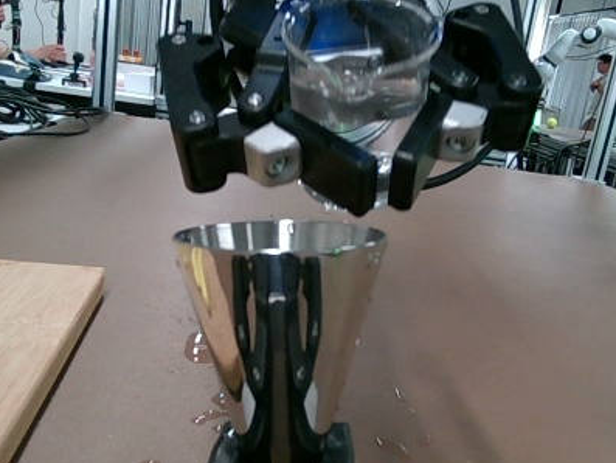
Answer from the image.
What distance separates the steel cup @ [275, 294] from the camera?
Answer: approximately 10.7 cm
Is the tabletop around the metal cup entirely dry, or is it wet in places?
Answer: The tabletop is wet in places, with drops of clear liquid on its surface.
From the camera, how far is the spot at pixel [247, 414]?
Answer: approximately 11.7 cm
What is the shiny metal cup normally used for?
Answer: Holding liquids or drinks
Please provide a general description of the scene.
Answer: A black robotic gripper holds a transparent vessel above a shiny, tapered metal cup on a brown tabletop. Drops of liquid lie around the cup, and part of a light wooden board is visible at the left. Cables, metal frames and a white robotic arm appear in the background.
